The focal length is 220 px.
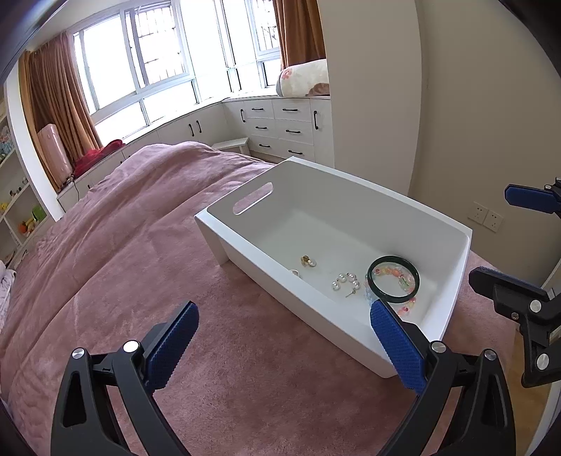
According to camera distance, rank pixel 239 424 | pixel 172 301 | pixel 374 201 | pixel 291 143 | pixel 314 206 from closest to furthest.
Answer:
1. pixel 239 424
2. pixel 374 201
3. pixel 172 301
4. pixel 314 206
5. pixel 291 143

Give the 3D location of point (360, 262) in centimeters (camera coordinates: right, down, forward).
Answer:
(11.1, 2.9, 29.5)

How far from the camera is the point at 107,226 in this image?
18.08 inches

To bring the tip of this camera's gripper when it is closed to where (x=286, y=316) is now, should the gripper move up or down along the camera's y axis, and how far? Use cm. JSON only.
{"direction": "down", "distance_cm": 5.5}

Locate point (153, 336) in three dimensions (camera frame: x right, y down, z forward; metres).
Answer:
(-0.054, 0.040, 0.072)

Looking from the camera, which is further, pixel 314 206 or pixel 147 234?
pixel 147 234

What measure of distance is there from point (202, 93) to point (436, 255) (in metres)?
2.83

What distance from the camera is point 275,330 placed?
23.9cm

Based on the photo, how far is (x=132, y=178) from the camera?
58.3cm

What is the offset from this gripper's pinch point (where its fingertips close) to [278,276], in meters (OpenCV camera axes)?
(-0.003, -0.006, 0.047)

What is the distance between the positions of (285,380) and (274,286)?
10.6 cm

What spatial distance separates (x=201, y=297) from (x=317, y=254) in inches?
7.11

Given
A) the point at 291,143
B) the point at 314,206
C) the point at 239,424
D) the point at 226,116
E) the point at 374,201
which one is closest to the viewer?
the point at 239,424

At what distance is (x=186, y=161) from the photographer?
63.3 centimetres

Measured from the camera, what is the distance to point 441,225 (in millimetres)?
197

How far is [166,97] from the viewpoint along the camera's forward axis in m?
1.76

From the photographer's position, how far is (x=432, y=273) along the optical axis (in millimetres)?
241

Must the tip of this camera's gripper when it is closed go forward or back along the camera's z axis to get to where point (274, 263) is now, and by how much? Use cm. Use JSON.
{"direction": "forward", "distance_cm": 5.8}

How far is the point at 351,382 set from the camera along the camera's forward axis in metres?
0.18

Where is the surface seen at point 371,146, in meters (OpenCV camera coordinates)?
(0.359, -0.388, 0.761)

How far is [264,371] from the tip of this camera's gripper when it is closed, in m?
0.13

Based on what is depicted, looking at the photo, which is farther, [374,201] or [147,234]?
[147,234]

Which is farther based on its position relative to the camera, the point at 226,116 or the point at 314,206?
the point at 226,116

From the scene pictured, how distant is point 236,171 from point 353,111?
0.54m

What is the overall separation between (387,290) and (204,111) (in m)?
2.09

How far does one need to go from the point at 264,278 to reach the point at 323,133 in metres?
1.28

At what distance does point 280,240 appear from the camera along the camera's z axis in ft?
1.13
